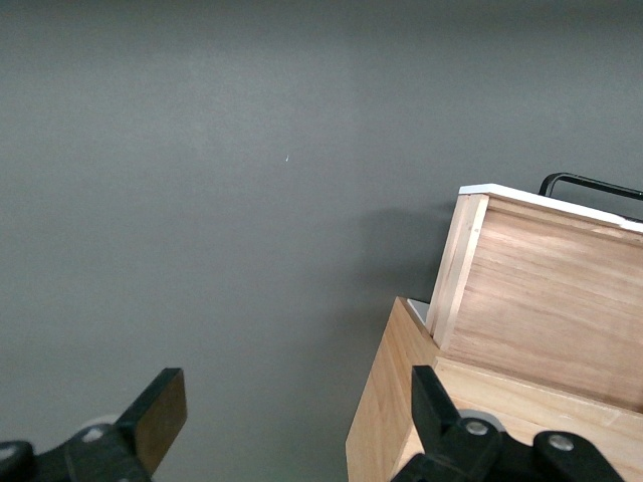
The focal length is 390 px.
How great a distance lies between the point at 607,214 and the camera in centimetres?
37.2

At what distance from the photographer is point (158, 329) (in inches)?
22.97

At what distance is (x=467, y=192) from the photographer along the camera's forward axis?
0.42 metres

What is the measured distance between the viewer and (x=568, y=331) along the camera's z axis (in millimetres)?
453

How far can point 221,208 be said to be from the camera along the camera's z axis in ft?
1.81

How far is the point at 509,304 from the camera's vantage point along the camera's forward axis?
1.489 ft

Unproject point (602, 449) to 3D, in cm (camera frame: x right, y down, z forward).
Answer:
(27.6, 20.3, 38.4)

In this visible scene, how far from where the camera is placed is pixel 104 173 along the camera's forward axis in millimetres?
542

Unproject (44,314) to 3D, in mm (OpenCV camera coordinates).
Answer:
(-420, 104, 579)

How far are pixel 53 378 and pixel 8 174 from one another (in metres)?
0.31

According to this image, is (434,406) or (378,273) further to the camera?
(378,273)

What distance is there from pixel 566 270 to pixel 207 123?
0.49m

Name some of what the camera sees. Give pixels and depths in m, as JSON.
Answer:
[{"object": "cabinet", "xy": [396, 422], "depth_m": 0.425}]

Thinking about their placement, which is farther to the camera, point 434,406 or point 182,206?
point 182,206

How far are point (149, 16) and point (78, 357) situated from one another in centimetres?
50.3

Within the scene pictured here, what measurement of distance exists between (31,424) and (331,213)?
0.58 metres

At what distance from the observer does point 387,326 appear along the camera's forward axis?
579 mm
